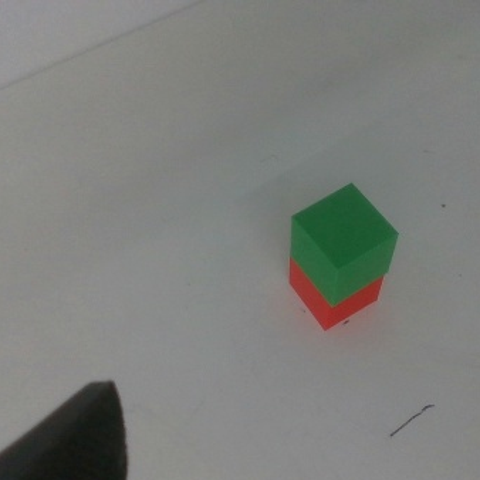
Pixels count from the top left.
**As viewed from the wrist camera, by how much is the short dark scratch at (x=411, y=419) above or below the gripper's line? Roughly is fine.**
Down 20 centimetres.

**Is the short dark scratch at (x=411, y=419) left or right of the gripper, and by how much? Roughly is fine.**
Right 7 centimetres.

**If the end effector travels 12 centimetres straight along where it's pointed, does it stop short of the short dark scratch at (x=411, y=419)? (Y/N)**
Y.

